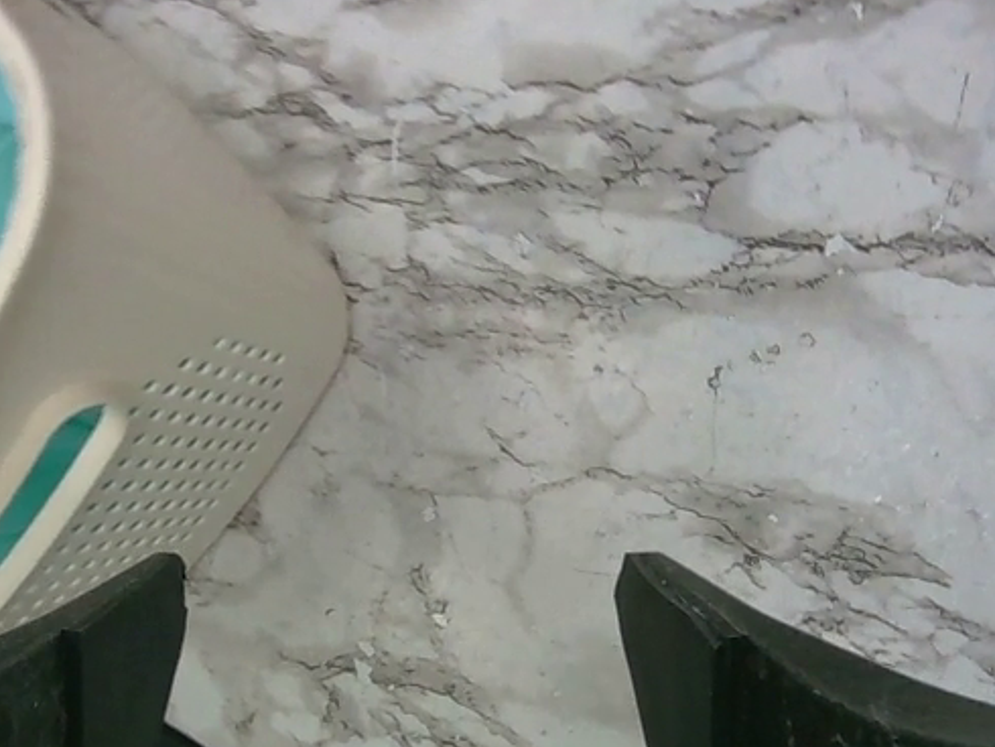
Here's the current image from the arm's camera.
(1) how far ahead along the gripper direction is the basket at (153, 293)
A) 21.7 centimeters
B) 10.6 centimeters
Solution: B
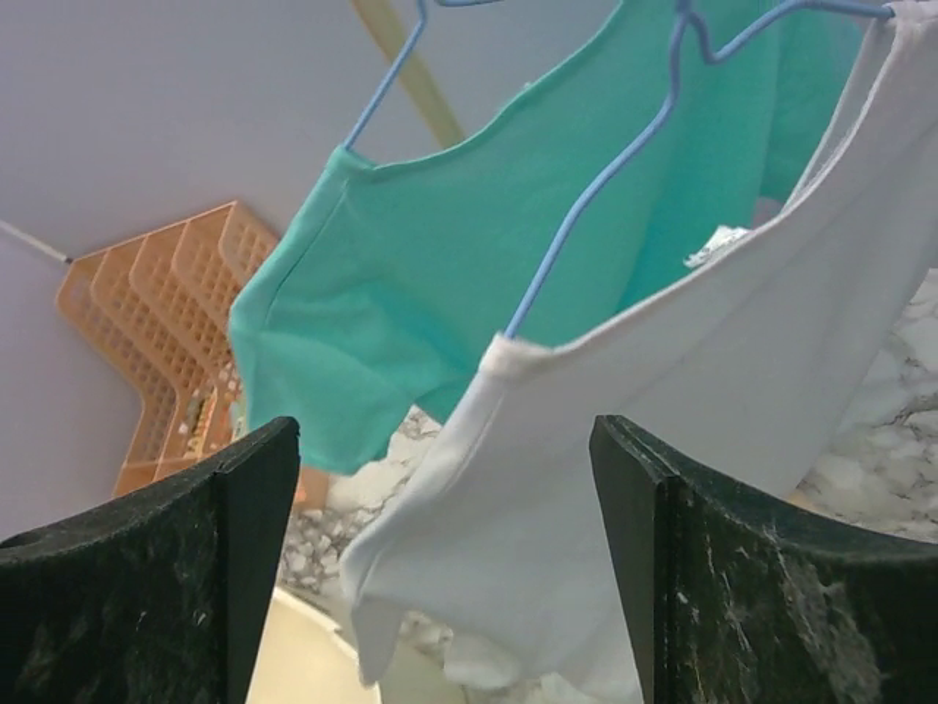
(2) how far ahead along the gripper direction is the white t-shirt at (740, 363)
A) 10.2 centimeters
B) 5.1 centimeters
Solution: A
